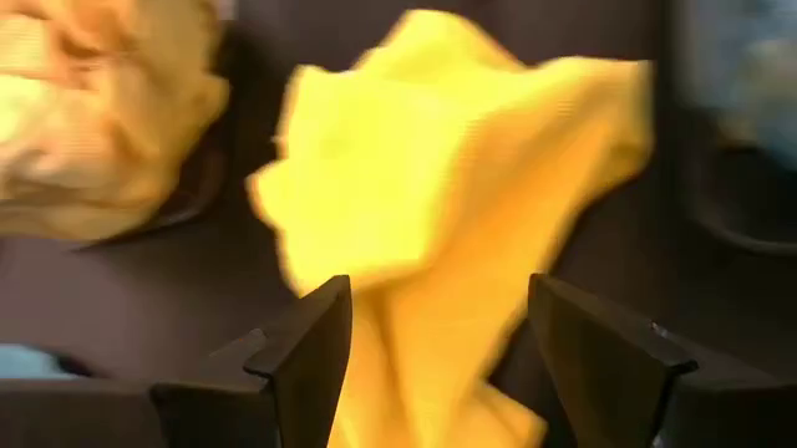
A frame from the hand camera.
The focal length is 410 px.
The side of the gripper that the turquoise cloth at 26,362 is on is the left.
Measured at the fingertips, my distance to the yellow towel at 452,147 is 5.9 cm.
The gripper's remaining advance to be level with the turquoise cloth at 26,362 is 10.3 cm.
From the wrist cam's viewpoint, getting the tool on the turquoise cloth at 26,362 means going down.
